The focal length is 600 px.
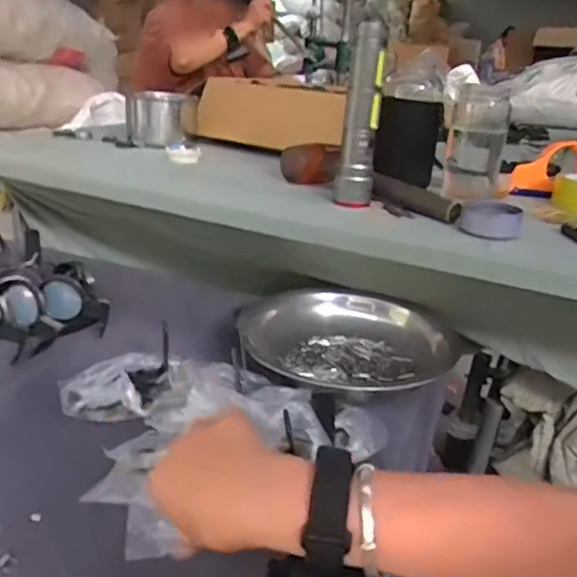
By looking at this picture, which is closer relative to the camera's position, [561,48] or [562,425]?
[562,425]

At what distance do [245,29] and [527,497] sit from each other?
153.4 cm

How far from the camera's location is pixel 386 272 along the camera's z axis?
0.818m

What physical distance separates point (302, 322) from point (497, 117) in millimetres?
348

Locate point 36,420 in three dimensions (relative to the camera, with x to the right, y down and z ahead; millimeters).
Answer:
(-259, 135, 618)

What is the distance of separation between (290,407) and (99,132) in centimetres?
77.7

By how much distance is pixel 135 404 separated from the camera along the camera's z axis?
622 mm

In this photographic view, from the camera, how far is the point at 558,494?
1.073 ft

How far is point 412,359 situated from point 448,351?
0.046m

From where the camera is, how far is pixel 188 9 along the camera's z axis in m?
1.713

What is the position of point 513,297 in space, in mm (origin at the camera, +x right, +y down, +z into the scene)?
(262, 11, 703)

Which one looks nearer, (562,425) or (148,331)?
(148,331)

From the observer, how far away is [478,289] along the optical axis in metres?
0.738

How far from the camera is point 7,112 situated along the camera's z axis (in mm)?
2557

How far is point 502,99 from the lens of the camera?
73.1 centimetres

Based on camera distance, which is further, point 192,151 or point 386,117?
point 192,151

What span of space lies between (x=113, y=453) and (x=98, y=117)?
46.75 inches

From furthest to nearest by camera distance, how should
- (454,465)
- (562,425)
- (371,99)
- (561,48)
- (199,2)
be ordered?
(561,48) → (199,2) → (454,465) → (562,425) → (371,99)

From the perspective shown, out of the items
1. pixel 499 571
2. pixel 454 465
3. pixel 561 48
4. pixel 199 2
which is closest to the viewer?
pixel 499 571

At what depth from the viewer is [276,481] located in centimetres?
35.4

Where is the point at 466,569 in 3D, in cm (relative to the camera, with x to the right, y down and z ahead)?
(9.7, 15.3, 32.9)

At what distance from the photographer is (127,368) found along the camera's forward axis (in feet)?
2.153

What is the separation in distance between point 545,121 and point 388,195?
1078 mm
